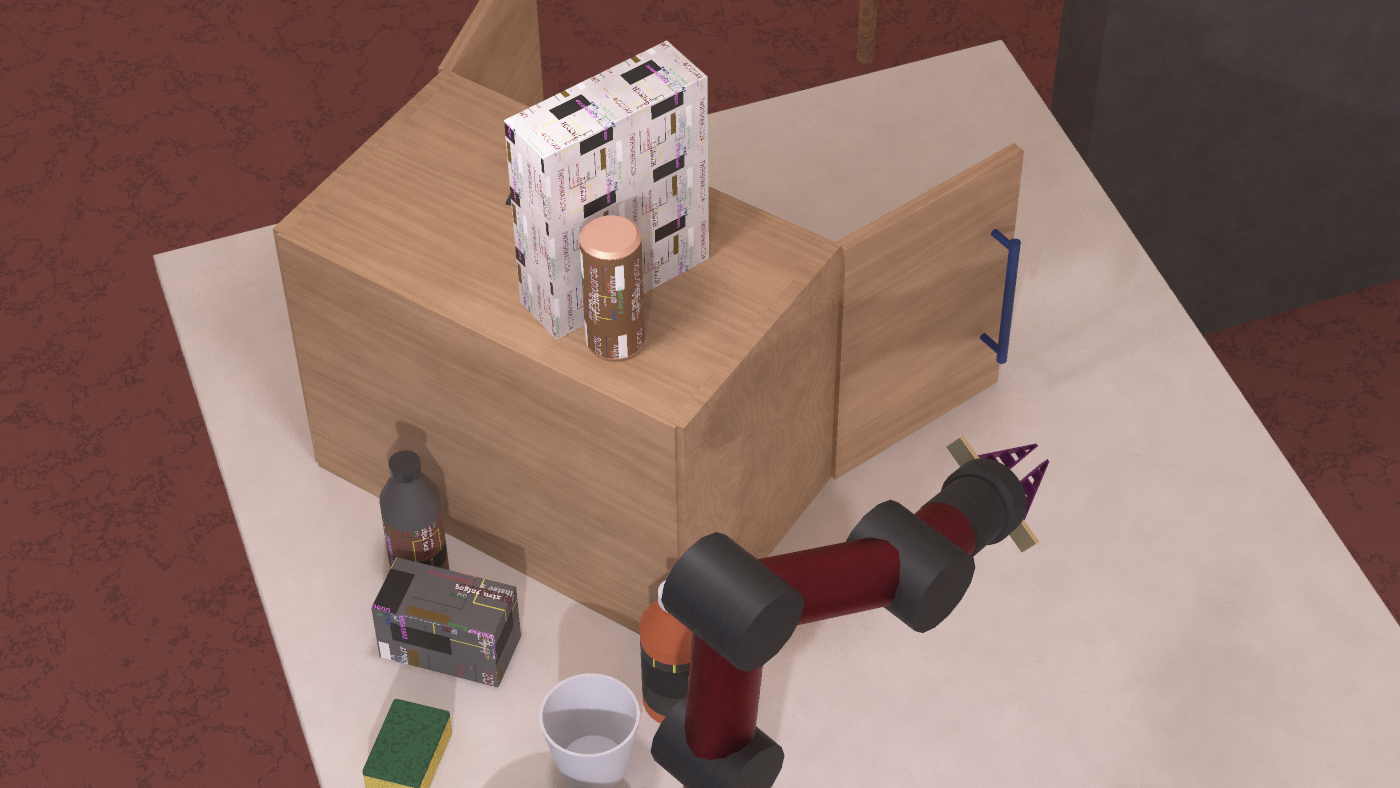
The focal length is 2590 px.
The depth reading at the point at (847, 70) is 13.9 feet.
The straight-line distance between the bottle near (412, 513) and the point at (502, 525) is 0.4 feet.
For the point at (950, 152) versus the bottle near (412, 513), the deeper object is the point at (950, 152).
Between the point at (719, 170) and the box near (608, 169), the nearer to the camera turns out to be the box near (608, 169).
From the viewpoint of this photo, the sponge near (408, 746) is 7.8 feet away.
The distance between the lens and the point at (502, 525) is 8.3 feet.
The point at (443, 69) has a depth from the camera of 8.4 feet.
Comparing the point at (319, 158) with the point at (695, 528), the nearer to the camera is the point at (695, 528).
